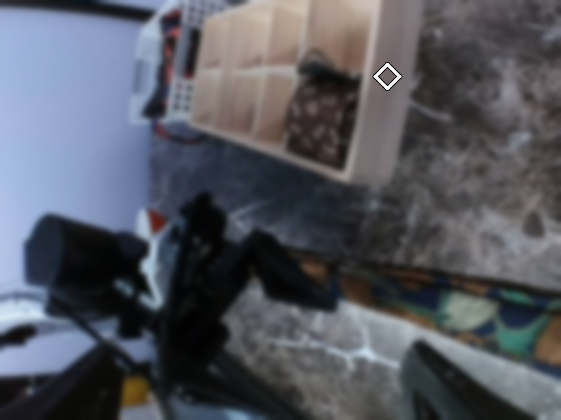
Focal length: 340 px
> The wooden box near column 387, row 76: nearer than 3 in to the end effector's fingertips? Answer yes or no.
No
